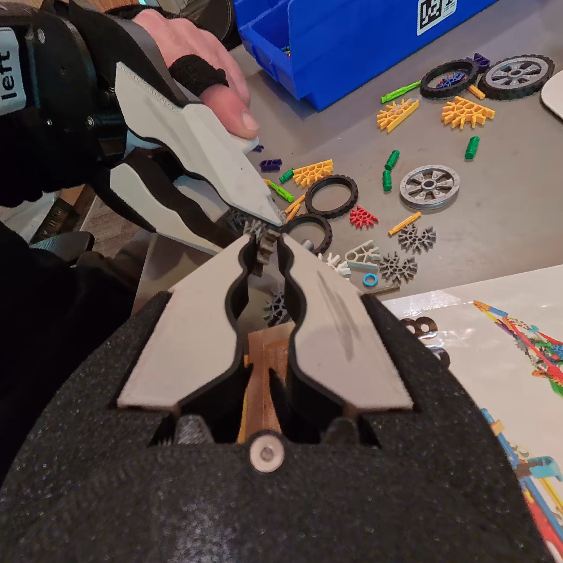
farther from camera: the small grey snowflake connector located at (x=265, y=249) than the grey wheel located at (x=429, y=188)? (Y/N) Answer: N
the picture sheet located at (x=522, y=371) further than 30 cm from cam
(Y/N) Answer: N
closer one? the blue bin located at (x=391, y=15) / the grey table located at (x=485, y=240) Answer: the grey table
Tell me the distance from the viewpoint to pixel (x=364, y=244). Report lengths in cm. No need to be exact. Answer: 21 cm
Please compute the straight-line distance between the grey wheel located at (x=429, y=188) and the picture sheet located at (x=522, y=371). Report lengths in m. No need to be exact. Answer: 0.13 m
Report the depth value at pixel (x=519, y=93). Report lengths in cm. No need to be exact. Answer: 22 cm
